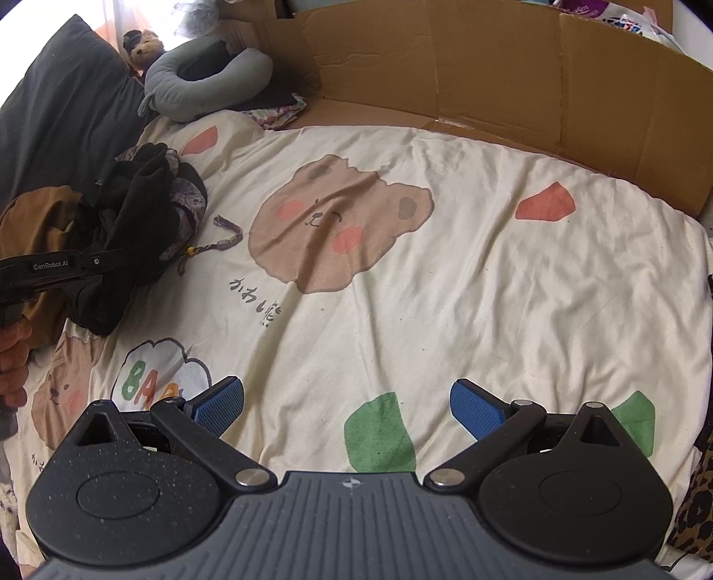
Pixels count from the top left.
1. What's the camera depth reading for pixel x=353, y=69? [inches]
~20.6 inches
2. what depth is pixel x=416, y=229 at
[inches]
~12.9 inches
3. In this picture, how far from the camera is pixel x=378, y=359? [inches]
~10.3 inches
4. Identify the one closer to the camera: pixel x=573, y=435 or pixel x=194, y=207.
pixel x=573, y=435
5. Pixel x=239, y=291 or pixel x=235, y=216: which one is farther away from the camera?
pixel x=235, y=216
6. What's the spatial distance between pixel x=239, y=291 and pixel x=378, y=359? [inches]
~6.8 inches
